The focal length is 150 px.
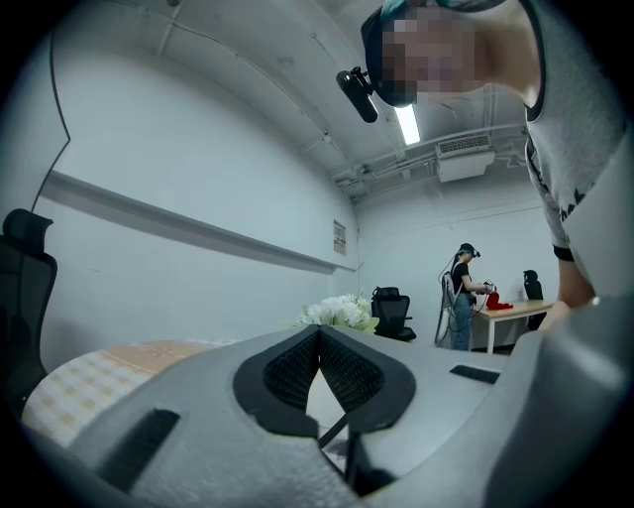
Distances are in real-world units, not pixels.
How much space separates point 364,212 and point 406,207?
828mm

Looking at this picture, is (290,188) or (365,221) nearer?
(290,188)

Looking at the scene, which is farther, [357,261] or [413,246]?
[357,261]

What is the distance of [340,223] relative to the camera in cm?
241.7

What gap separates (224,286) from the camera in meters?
1.074

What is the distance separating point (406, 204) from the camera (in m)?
2.419

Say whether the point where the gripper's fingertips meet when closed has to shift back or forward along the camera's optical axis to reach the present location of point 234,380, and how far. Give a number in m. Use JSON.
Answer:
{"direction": "back", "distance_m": 0.060}

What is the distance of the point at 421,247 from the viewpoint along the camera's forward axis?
215.4 centimetres

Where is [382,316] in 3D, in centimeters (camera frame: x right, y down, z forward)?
(80.1, 78.7, 161.9)

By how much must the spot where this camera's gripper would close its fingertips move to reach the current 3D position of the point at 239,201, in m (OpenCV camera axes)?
(-0.651, -0.461, 1.027)

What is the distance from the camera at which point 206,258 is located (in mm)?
991

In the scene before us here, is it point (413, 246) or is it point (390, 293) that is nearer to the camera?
point (390, 293)

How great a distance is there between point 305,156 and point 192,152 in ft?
4.862

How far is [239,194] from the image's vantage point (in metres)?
1.140

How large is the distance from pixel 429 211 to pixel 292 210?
2.278m

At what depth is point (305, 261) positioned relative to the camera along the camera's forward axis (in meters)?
1.850

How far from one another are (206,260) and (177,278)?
0.817 ft

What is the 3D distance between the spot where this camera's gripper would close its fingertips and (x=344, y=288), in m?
2.380

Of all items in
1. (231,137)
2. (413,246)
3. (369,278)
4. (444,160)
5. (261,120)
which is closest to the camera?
(231,137)

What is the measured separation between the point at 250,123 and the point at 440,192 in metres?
3.020

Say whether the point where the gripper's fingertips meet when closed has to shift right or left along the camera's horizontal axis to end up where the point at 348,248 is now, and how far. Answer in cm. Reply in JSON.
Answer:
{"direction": "right", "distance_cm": 54.3}

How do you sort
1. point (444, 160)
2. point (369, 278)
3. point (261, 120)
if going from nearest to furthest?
1. point (261, 120)
2. point (444, 160)
3. point (369, 278)

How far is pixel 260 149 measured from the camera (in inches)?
52.10

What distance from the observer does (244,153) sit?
1.182m

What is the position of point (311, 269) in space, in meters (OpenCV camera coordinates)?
(-0.059, 0.244, 1.913)

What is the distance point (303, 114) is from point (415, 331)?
11.059 feet

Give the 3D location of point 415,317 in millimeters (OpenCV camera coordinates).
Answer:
(1559, 1043, 1973)
